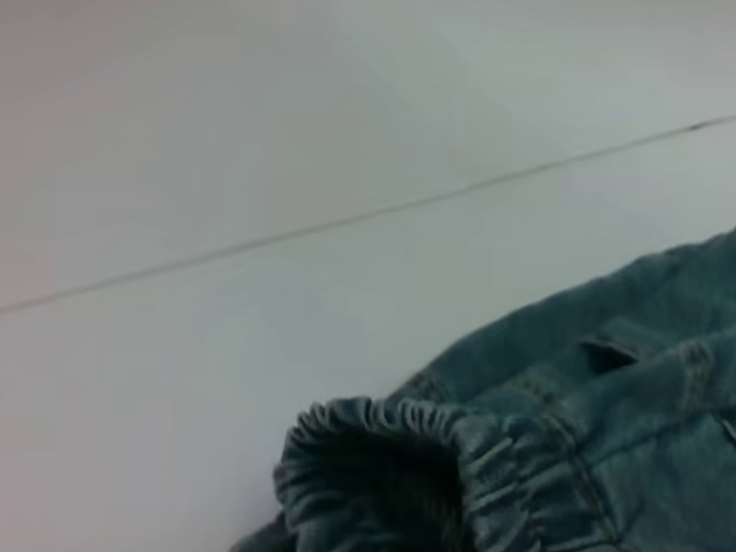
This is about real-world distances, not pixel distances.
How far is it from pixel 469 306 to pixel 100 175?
0.742 feet

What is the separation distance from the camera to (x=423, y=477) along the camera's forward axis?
270 mm

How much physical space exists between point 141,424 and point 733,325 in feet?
0.713

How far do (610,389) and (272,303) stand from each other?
5.95 inches

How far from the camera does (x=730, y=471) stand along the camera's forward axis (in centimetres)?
29.7

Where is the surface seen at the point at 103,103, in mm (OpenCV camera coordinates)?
(-167, -109, 617)

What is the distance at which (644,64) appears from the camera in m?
0.692

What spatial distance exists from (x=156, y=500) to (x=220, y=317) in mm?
108

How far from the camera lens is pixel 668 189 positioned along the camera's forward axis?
514 mm

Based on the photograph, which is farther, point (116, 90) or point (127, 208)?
point (116, 90)

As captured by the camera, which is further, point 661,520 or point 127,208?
point 127,208

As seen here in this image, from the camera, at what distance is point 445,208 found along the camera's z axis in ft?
1.613

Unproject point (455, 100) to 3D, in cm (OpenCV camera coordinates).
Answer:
(5.6, -11.3, 62.9)

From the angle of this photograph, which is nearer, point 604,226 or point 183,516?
point 183,516

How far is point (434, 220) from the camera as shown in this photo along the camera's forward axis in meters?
0.481

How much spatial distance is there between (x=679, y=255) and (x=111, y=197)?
0.277 m

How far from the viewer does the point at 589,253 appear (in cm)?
45.2

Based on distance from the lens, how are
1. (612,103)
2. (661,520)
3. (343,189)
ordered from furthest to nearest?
(612,103) → (343,189) → (661,520)

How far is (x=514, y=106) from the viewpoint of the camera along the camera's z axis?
61.8cm

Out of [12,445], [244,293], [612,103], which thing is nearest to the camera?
[12,445]

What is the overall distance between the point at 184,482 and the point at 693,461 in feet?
0.524

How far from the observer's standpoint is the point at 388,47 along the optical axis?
723 mm

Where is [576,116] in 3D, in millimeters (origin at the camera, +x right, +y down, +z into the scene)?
(128, -98, 606)
